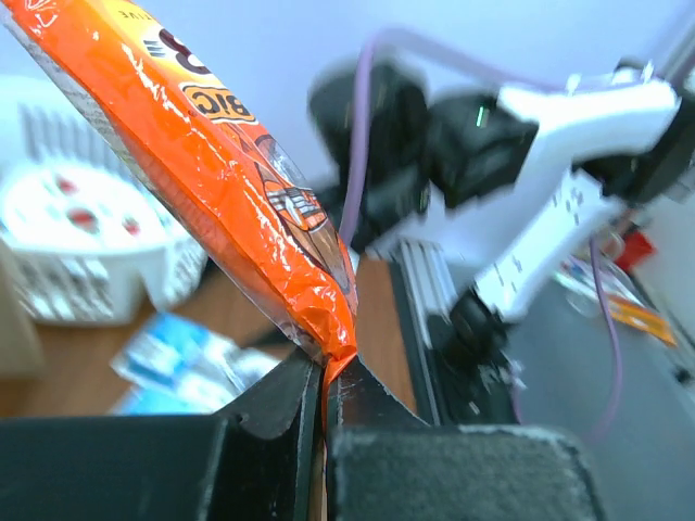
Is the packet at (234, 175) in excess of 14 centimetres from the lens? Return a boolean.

false

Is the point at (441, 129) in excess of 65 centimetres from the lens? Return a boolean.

false

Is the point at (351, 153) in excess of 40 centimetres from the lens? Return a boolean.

false

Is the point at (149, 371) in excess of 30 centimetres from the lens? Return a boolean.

true

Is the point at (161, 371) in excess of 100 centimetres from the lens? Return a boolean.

false

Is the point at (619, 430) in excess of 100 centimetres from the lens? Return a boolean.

false

